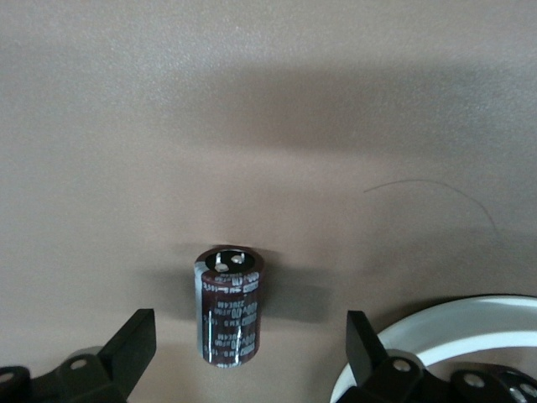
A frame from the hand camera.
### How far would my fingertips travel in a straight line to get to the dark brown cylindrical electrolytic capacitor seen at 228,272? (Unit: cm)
4.6

